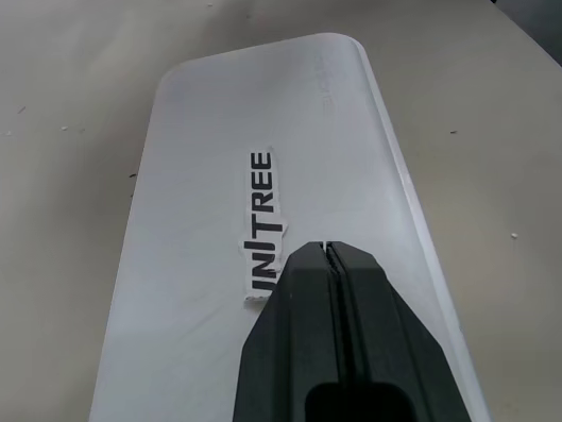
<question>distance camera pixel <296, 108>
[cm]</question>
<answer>Pixel <296, 108> sits about 13.9 cm away.</answer>
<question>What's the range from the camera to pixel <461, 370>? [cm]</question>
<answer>About 8.8 cm from the camera.</answer>
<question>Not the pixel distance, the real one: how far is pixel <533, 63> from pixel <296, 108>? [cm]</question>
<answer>roughly 11.9 cm</answer>
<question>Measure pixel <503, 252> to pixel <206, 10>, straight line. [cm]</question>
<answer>Roughly 23.8 cm in a straight line.</answer>
